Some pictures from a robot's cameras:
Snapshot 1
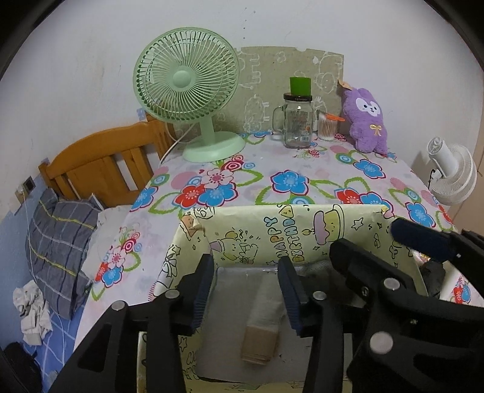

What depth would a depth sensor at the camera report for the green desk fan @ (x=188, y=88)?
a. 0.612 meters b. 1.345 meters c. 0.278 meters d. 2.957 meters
c. 0.278 meters
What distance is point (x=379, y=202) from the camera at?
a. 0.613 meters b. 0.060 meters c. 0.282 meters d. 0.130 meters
c. 0.282 meters
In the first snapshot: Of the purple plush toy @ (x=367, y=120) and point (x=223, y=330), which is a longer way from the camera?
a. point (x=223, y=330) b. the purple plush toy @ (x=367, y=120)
b. the purple plush toy @ (x=367, y=120)
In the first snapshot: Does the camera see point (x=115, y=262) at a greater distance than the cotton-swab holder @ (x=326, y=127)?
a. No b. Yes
a. No
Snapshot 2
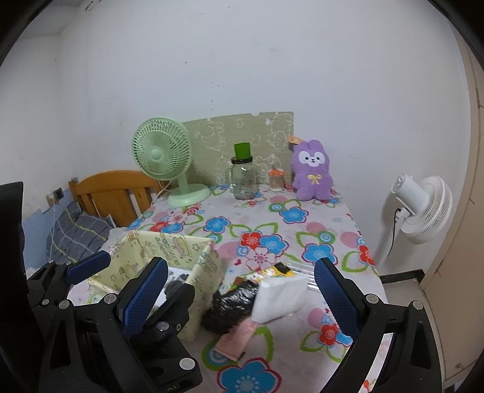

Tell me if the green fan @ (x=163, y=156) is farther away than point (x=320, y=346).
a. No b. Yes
b. Yes
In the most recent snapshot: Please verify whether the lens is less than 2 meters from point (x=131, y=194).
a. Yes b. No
a. Yes
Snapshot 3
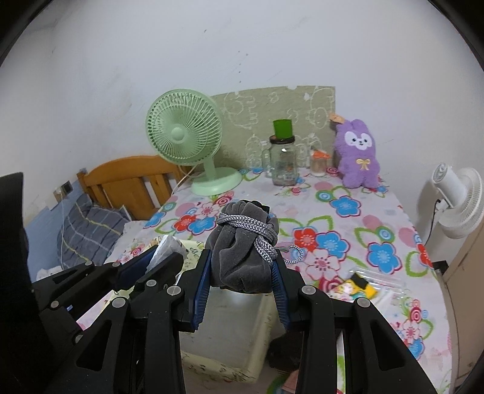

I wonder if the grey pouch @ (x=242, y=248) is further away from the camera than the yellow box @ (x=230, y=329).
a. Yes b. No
b. No
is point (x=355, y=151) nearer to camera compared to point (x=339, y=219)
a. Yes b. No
b. No
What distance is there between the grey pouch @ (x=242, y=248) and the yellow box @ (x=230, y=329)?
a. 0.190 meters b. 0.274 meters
a. 0.190 meters
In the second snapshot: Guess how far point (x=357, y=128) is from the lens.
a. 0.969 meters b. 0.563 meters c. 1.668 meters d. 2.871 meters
b. 0.563 meters
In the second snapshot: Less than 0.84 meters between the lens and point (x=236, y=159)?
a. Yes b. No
a. Yes
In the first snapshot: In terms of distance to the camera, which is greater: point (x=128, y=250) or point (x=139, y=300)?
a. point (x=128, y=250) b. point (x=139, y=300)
a. point (x=128, y=250)
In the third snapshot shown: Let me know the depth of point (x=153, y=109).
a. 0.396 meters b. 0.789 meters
a. 0.396 meters
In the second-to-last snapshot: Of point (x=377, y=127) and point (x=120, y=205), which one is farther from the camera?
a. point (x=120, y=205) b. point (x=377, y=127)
a. point (x=120, y=205)
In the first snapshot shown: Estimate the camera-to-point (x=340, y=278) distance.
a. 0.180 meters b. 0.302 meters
a. 0.180 meters
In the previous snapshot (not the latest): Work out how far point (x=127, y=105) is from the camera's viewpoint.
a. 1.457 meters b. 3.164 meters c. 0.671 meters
c. 0.671 meters
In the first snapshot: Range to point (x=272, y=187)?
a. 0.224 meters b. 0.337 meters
b. 0.337 meters
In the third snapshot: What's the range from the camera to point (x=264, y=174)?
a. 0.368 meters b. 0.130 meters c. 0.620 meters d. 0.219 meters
c. 0.620 meters
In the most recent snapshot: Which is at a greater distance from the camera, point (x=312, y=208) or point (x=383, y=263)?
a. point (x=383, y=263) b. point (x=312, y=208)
b. point (x=312, y=208)
